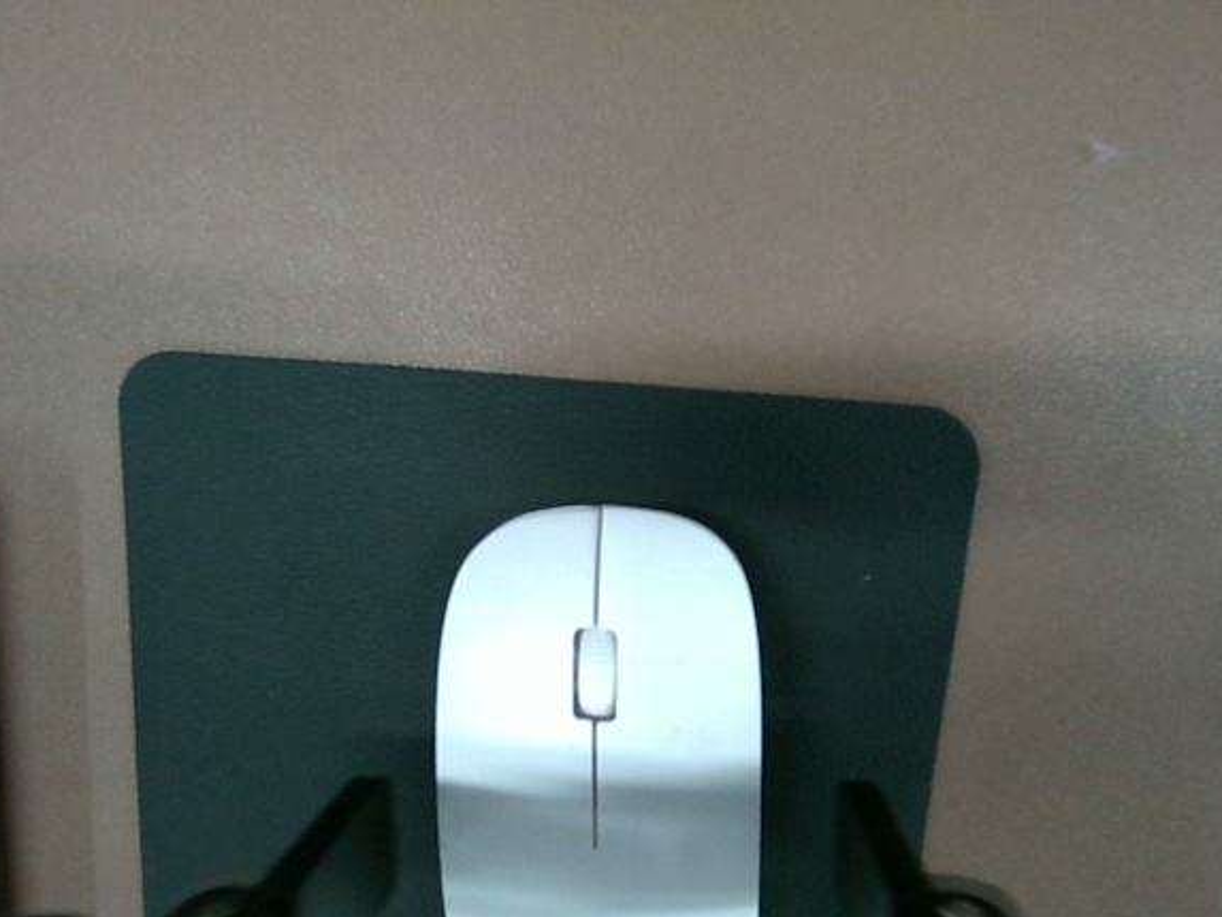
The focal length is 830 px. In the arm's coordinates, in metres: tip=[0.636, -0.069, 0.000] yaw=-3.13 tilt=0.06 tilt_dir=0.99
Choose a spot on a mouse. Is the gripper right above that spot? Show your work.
Mouse: pixel (600, 677)
Going straight down, the gripper lands at: (613, 833)
Gap right in the picture: about 0.000 m
Gap up in the picture: about 0.038 m
Picture right, in the arm's axes = (cos(yaw), sin(yaw)) = (cos(-3.13), sin(-3.13)) = (-1.000, -0.012)
Picture up, in the arm's axes = (-sin(yaw), cos(yaw)) = (0.012, -1.000)
Move = gap right * picture right + gap up * picture up = 0.000 * (-1.000, -0.012) + 0.038 * (0.012, -1.000) = (0.000, -0.038) m
New position = tip + move = (0.636, -0.069) + (0.000, -0.038) = (0.636, -0.107) m
Length of the move = sqrt(0.000^2 + (-0.038)^2) = 0.038 m
Lined up (within 0.02 m)? 0.038 >= 0.02, so no
